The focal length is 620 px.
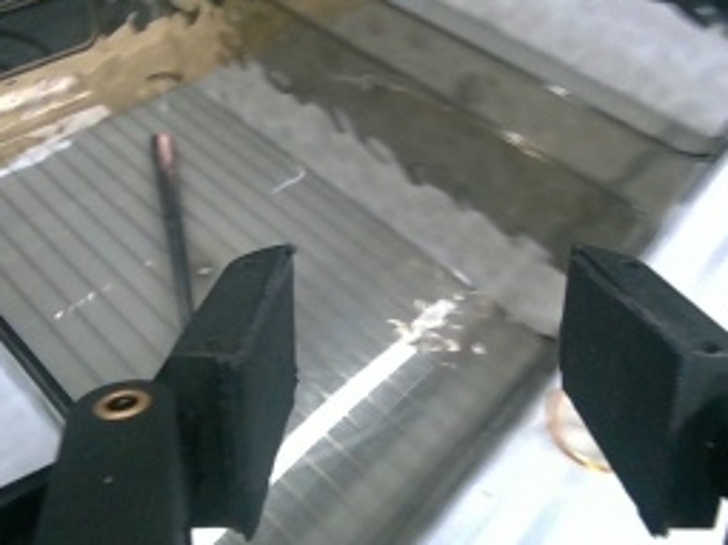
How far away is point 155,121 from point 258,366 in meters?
0.259

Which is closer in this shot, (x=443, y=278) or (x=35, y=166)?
(x=443, y=278)

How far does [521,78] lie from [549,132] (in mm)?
23

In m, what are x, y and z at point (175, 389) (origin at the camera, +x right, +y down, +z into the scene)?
(-0.022, 0.013, 0.072)

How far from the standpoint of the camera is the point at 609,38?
0.350 meters

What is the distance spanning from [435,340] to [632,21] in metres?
0.228

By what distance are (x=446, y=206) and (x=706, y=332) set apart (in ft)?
0.569

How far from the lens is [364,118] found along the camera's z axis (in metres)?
0.249

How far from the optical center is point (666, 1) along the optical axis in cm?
31.9

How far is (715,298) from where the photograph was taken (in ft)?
0.880

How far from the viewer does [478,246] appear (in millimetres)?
243

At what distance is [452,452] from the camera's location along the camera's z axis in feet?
0.692

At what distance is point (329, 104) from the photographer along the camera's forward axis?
260mm

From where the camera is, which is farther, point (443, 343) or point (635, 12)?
point (635, 12)

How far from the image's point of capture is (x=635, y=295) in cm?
8.2

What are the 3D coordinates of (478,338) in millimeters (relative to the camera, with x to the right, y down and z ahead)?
(44, 25, 240)

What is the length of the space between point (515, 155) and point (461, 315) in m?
0.070

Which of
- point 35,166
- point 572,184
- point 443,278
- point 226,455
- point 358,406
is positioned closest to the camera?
point 226,455

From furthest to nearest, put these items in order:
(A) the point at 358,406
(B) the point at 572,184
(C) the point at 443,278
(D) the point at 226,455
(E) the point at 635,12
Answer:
(E) the point at 635,12 → (C) the point at 443,278 → (A) the point at 358,406 → (B) the point at 572,184 → (D) the point at 226,455

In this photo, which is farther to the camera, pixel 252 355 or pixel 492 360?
pixel 492 360

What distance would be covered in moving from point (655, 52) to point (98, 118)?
299 millimetres

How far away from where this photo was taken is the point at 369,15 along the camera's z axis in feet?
0.850

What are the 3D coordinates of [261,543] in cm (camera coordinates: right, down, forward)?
(-3.1, 8.1, 18.8)
